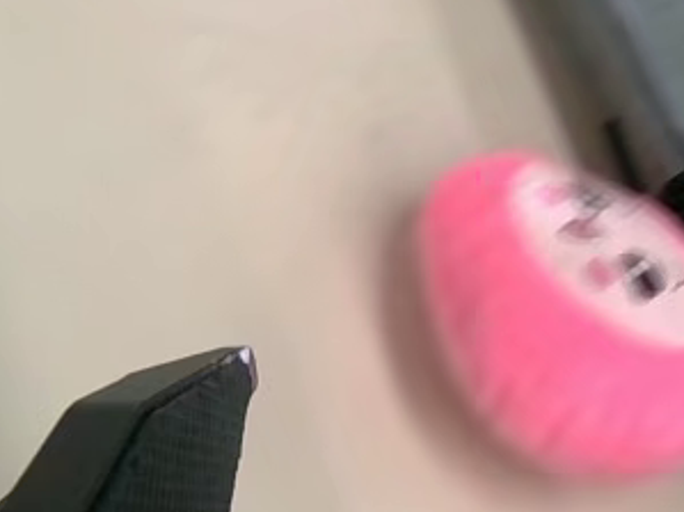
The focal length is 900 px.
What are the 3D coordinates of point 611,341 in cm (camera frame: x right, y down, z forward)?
(5.8, 1.8, 18.9)

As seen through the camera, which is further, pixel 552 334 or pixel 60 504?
pixel 552 334

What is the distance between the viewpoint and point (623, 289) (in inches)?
7.78

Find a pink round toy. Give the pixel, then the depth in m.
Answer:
(586,318), 0.191 m

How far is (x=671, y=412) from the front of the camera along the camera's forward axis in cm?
18.7

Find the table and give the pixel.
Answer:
[88, 83]

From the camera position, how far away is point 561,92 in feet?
0.95

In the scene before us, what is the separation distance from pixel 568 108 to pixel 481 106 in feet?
0.10

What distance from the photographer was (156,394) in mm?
81

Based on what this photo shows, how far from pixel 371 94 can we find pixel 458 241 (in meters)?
0.08

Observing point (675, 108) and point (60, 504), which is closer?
point (60, 504)

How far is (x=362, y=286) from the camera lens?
0.23 m

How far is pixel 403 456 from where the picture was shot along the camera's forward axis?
0.686 feet

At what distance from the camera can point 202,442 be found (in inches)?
3.44

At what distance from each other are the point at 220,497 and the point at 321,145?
17.5cm

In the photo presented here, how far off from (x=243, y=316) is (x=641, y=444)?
9.7 cm

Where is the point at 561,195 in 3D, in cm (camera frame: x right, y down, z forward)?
(5.3, -1.5, 21.5)

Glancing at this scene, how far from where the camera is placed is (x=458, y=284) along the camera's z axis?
8.11 inches
